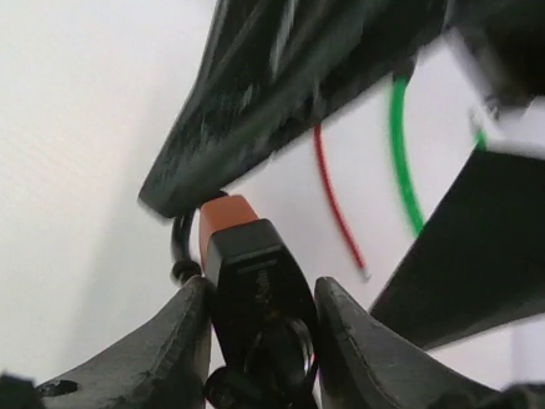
Along the viewing direction, how far away is pixel 4,136?
(A) 0.475 meters (B) 0.235 meters
B
Which is closer to where the photo was taken from, pixel 131,362 or pixel 81,252?
(A) pixel 81,252 (B) pixel 131,362
B
Which is nearer to the camera, would you say: pixel 307,30 or pixel 97,126?
(A) pixel 97,126 (B) pixel 307,30
B
What is the depth value of pixel 243,141?
(A) 0.201 meters (B) 0.095 meters
B
the depth at pixel 403,377?
(A) 0.040 meters (B) 0.079 meters (C) 0.297 meters (D) 0.153 meters
B
